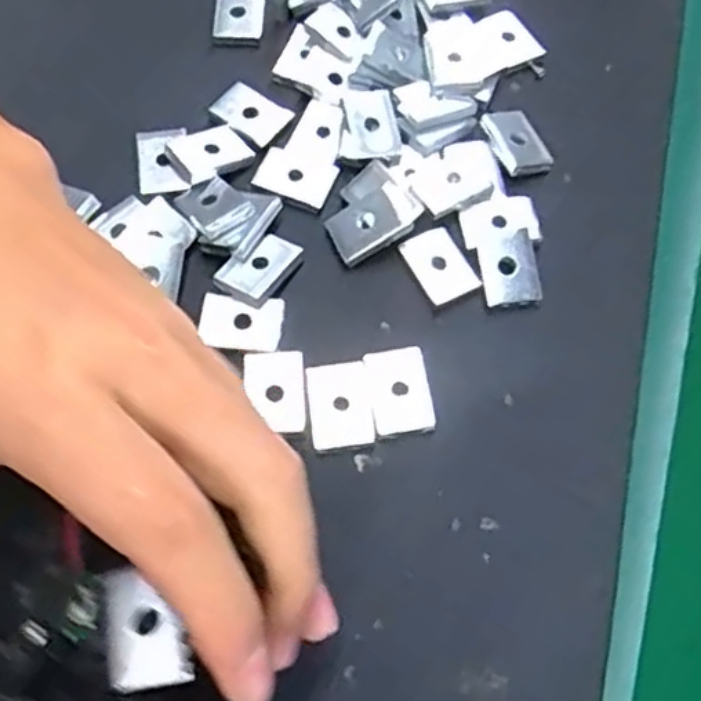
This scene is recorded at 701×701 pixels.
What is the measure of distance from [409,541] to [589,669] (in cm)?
6.3

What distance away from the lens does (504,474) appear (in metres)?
0.27

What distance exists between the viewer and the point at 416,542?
261mm

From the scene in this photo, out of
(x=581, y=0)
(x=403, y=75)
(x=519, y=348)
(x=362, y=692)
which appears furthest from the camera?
(x=581, y=0)

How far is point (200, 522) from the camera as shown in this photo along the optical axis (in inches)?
7.10

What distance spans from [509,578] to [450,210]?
0.13m

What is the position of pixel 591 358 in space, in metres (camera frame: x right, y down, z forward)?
(0.084, 0.002, 0.288)

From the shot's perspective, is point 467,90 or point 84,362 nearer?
point 84,362

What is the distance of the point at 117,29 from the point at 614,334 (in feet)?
0.80

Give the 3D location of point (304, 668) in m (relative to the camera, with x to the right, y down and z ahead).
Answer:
(-0.013, 0.091, 0.246)

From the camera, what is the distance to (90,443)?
0.586 ft

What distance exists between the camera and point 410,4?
1.134ft

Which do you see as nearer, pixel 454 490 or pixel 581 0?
pixel 454 490

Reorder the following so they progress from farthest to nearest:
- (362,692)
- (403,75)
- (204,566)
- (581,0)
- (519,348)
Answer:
(581,0) → (403,75) → (519,348) → (362,692) → (204,566)

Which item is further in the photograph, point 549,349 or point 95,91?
point 95,91

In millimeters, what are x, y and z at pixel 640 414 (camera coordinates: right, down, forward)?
(98, 21, 281)

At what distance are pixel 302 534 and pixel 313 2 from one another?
0.24 meters

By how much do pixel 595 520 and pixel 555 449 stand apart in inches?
0.99

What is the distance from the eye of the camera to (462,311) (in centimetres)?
29.2

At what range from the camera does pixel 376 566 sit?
257mm

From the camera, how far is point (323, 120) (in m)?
0.32

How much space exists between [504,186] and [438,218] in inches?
1.17

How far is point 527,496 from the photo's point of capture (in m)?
0.27
